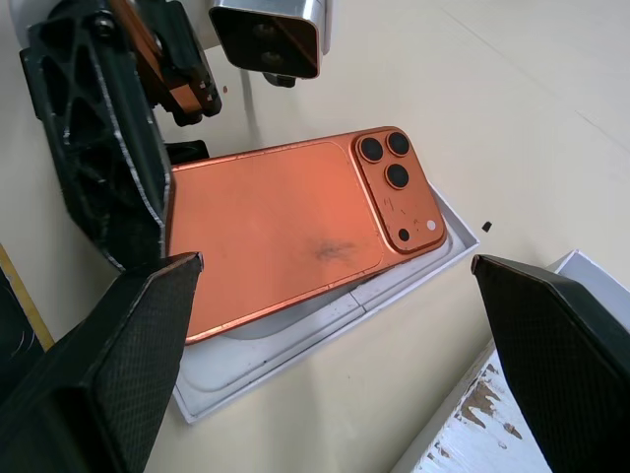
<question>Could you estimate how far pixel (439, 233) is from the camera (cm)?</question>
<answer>22.0 cm.</answer>
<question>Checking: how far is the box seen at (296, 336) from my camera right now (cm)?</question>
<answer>I'd estimate 21.1 cm.</answer>
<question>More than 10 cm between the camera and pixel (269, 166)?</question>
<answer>Yes.</answer>
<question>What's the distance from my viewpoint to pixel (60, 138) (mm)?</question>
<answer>The depth is 96 mm.</answer>
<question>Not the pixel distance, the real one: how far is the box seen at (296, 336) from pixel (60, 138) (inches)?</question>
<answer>About 5.9 in apart.</answer>
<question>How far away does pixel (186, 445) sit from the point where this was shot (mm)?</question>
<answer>Depth: 180 mm.</answer>
